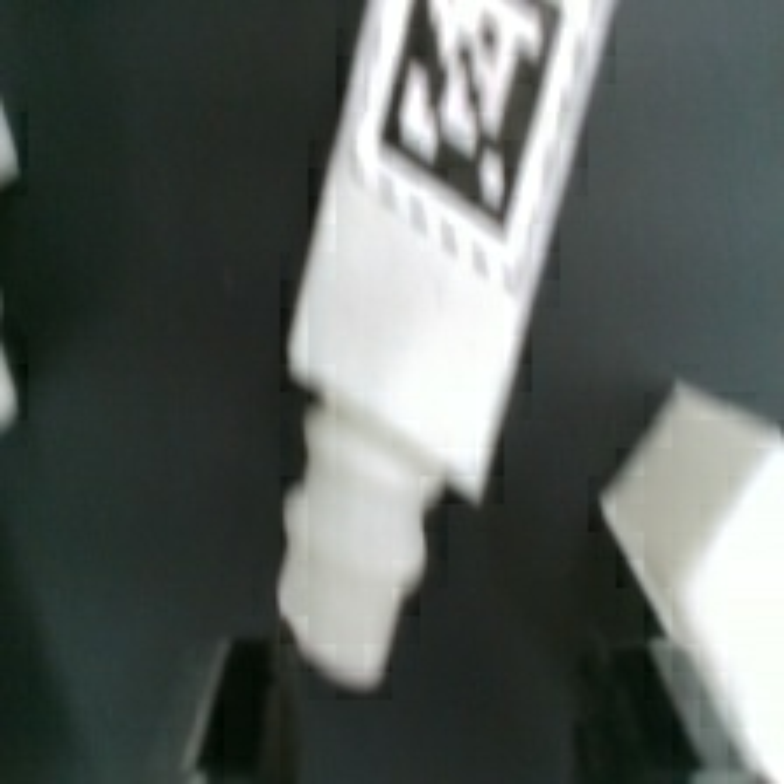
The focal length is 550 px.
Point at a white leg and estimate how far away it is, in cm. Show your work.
Pixel: (414, 316)
Opposite edges: (299, 295), (519, 354)
Apparent size = √((519 - 299)² + (354 - 295)²) = 228 px
Physical size ≈ 3.2 cm
Depth = focal length · physical size / apparent size = 550 · 3.2 / 228 = 7.7 cm
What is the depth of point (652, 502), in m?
0.099
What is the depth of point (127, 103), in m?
0.107
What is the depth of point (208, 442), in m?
0.112
